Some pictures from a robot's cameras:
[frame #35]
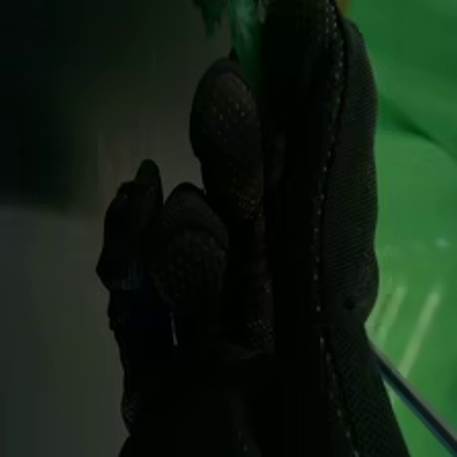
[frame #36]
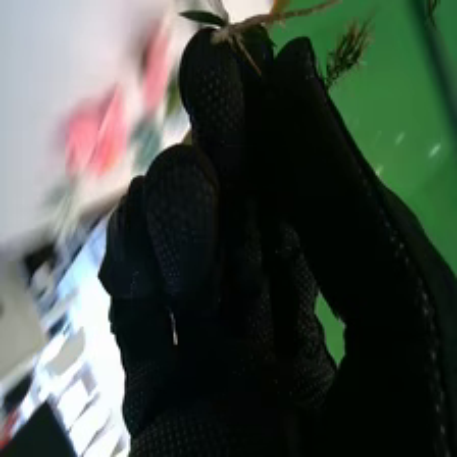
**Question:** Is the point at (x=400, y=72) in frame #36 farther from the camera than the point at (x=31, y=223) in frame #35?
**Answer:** yes

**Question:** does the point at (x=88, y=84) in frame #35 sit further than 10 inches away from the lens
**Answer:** no

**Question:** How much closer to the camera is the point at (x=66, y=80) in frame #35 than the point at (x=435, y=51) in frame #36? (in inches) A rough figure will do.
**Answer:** 9 inches

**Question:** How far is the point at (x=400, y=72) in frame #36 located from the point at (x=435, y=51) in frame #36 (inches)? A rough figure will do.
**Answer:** 2 inches

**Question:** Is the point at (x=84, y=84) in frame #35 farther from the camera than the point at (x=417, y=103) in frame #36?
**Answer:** no

